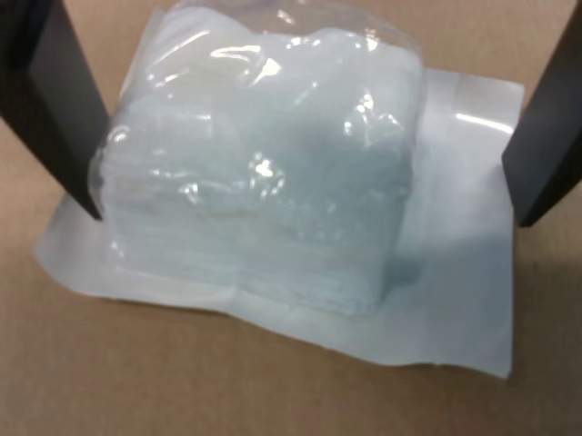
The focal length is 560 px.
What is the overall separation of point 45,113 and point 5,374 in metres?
0.05

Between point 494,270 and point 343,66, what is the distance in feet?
0.16

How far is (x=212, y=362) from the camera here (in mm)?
103

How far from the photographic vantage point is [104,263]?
0.365 feet

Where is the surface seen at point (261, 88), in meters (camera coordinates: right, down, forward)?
(-0.005, -0.022, 0.096)

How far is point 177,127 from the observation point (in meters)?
0.09

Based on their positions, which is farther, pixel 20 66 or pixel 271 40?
pixel 271 40

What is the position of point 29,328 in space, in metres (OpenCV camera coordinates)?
(-0.050, 0.021, 0.107)

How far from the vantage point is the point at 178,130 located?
9.3 centimetres

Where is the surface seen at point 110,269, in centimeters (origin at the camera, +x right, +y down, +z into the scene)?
(-3.6, 1.0, 11.1)

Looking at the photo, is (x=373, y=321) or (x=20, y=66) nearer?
(x=20, y=66)

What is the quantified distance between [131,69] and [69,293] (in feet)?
0.20

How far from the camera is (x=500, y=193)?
11.9 centimetres

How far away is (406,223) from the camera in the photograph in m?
0.12

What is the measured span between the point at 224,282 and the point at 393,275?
3.3 cm

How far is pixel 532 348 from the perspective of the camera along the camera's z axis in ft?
0.34

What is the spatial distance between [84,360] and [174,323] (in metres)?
0.02

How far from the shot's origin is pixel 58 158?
0.10 meters

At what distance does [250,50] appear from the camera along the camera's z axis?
0.10 meters

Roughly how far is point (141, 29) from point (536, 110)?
9.9 centimetres
